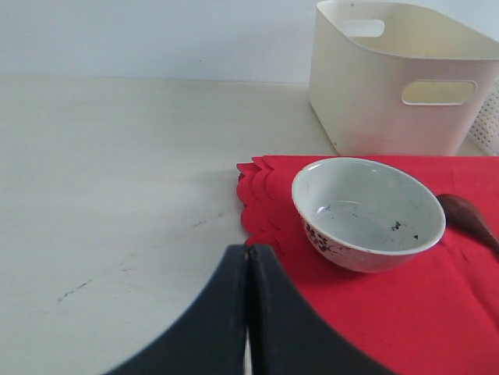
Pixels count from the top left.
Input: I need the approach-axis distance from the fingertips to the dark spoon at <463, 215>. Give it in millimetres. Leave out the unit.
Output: 220
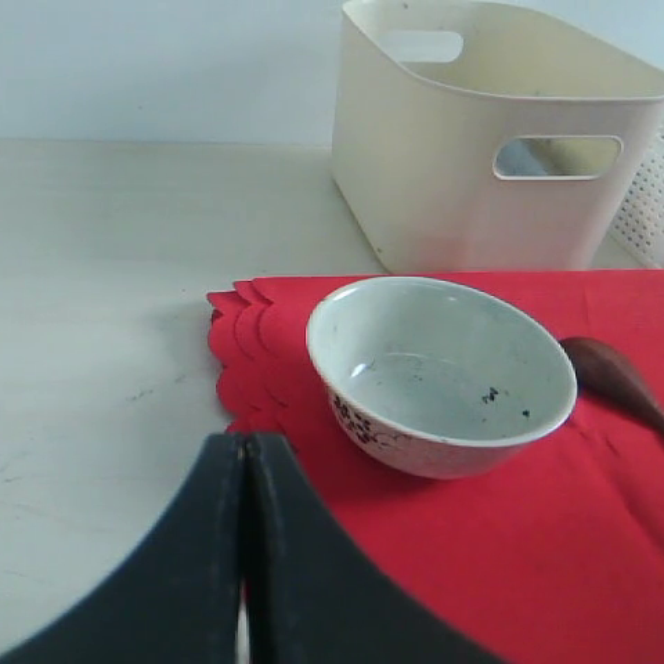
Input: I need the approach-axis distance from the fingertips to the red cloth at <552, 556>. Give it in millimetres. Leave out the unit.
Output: 130
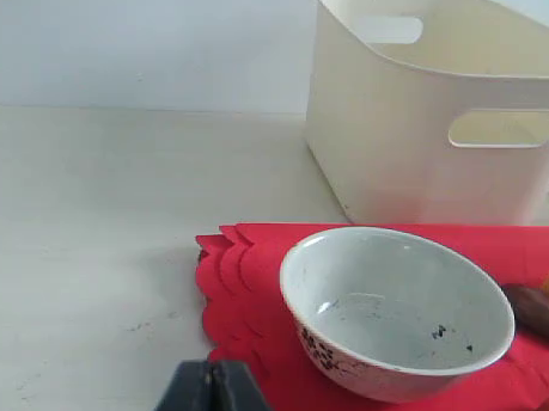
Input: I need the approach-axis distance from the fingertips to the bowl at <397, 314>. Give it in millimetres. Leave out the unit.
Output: 231
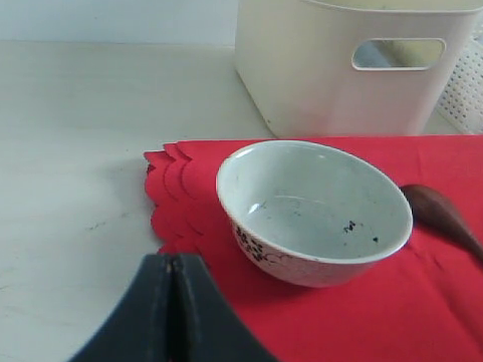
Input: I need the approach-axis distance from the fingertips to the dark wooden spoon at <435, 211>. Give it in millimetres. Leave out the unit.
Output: 224
